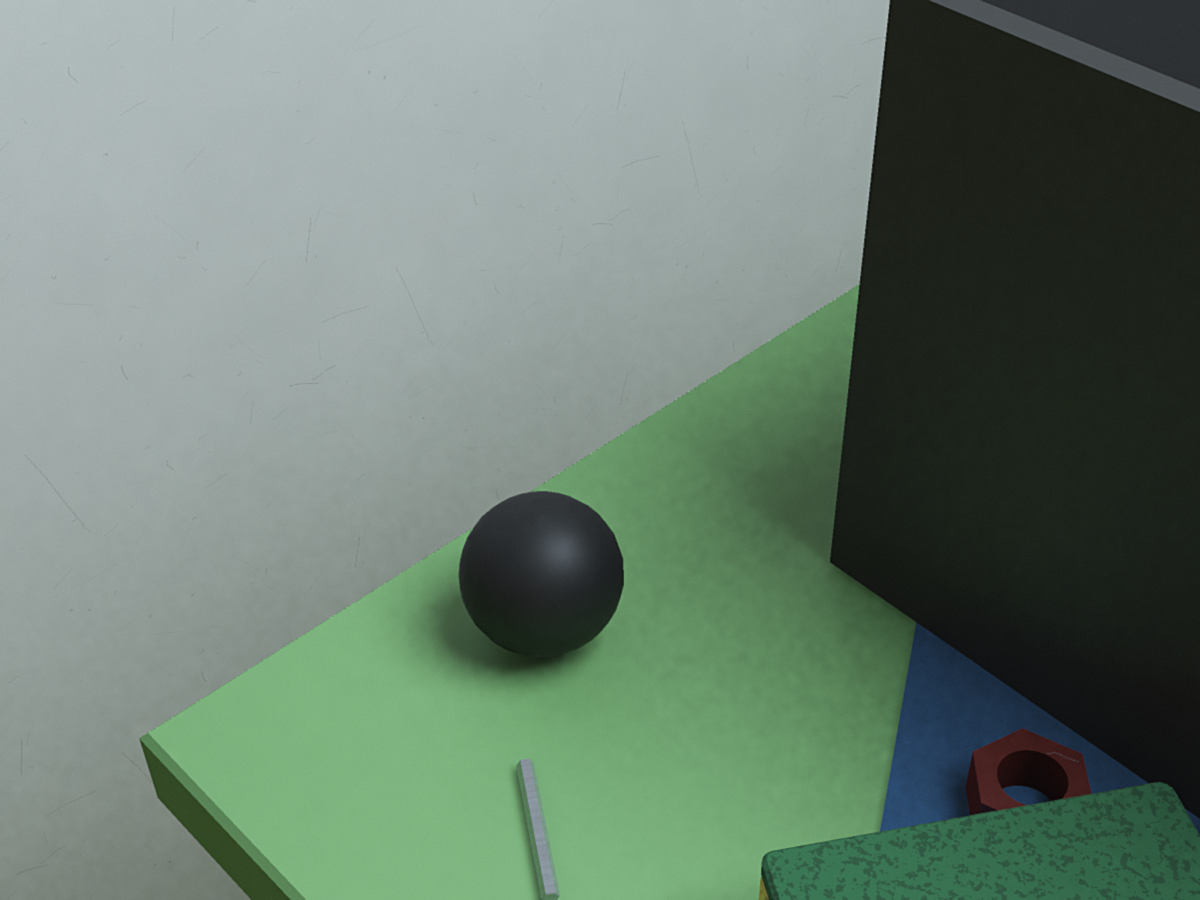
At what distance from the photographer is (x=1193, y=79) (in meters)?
0.444

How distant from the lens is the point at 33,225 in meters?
0.661

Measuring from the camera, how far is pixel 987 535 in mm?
399

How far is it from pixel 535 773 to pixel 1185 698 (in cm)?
15.3

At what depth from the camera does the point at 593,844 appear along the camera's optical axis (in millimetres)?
386

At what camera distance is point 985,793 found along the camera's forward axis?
0.377 meters

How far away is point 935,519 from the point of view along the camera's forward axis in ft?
1.349

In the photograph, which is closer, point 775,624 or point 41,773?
point 775,624

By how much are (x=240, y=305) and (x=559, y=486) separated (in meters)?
0.326

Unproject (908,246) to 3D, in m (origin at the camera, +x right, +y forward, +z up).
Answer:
(0.070, 0.374, 0.046)

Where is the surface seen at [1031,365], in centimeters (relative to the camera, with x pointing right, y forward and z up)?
(9.5, 36.2, 1.9)

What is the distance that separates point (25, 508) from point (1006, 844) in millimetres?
516

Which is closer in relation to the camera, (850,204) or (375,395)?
(375,395)

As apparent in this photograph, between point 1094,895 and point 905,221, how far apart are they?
0.151 metres

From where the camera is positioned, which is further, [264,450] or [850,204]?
[850,204]

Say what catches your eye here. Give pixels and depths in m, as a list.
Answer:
- ball (541, 574): 0.403 m

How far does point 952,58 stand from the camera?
0.339 metres

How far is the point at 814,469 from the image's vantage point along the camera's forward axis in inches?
19.11
